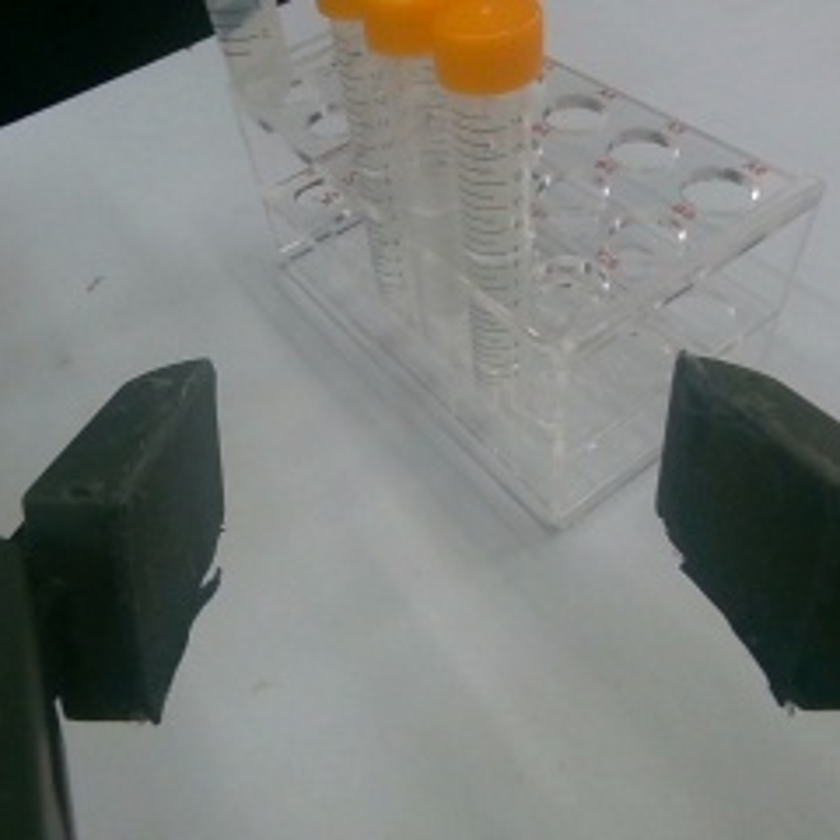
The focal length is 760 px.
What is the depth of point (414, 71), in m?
0.154
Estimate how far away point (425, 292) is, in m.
0.206
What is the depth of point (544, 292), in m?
0.168
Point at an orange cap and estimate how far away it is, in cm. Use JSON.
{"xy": [498, 61], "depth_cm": 13.6}
